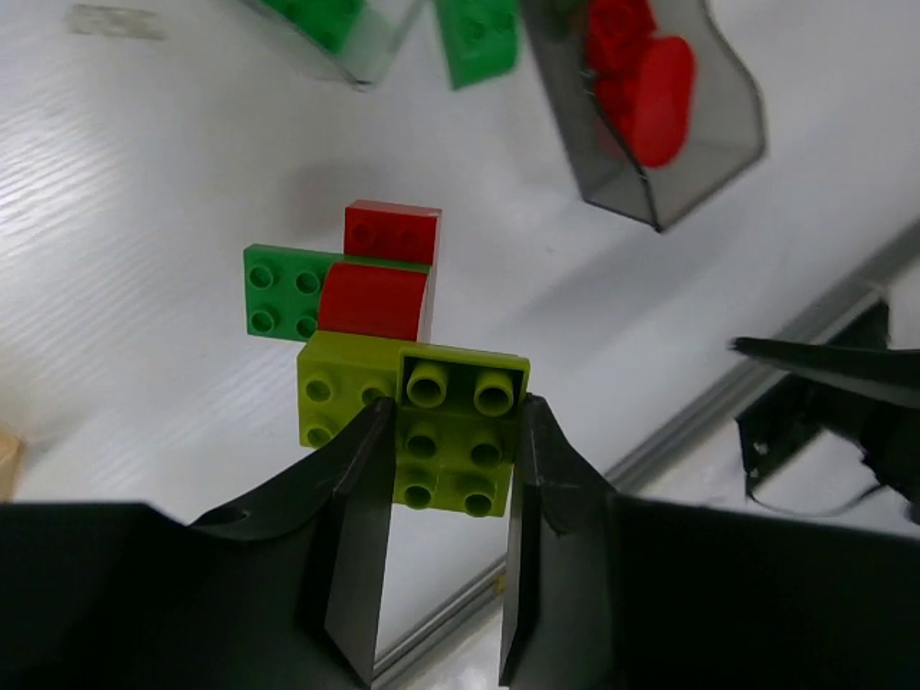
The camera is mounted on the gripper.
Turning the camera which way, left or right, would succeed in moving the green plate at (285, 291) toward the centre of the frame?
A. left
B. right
A.

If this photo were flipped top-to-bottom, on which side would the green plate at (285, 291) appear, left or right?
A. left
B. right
A.

